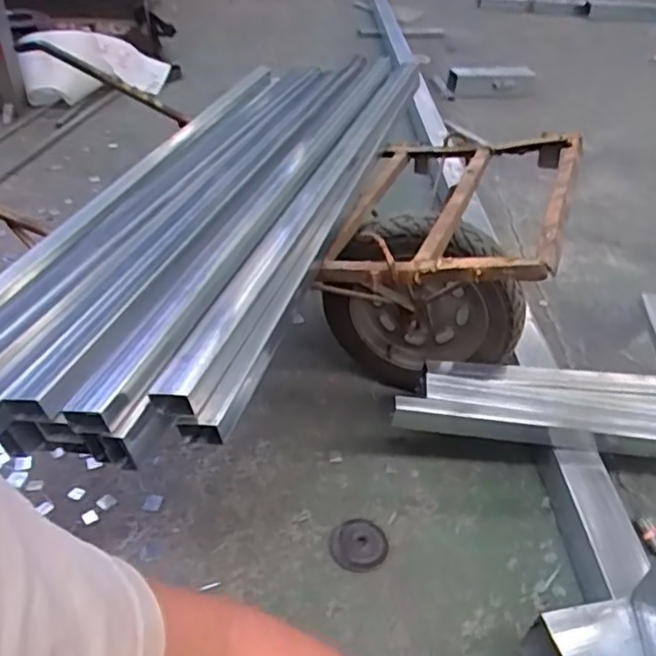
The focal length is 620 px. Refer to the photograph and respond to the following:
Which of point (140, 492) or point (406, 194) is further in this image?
point (406, 194)

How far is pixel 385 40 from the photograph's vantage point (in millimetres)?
2552

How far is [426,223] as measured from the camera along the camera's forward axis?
1.04 meters

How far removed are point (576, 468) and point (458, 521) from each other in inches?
8.55

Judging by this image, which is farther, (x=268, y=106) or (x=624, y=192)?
(x=624, y=192)

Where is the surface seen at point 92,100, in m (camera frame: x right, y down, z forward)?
(-0.704, -0.683, 1.856)

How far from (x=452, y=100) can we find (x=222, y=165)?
1491 millimetres

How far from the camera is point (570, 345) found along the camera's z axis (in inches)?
53.90

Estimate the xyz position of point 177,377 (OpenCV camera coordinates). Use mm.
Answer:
(-159, 52, 655)

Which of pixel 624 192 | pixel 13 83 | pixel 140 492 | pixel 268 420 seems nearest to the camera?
pixel 140 492

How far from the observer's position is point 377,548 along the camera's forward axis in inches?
38.33

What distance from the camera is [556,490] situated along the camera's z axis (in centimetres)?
107.6

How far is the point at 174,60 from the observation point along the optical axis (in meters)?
2.40

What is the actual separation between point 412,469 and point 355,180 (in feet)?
1.71

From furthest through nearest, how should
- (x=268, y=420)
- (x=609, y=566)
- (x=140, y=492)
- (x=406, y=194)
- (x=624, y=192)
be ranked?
(x=624, y=192)
(x=406, y=194)
(x=268, y=420)
(x=140, y=492)
(x=609, y=566)

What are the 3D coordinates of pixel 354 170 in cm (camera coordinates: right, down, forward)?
(4.7, -28.1, 110.1)

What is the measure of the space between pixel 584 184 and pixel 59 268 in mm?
1392

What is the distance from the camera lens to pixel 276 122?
47.44 inches

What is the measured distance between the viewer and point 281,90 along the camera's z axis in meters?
1.36

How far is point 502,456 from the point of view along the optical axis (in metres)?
1.13

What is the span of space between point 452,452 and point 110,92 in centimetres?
139.1

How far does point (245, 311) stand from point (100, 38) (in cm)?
196.2

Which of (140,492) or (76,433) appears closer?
(76,433)
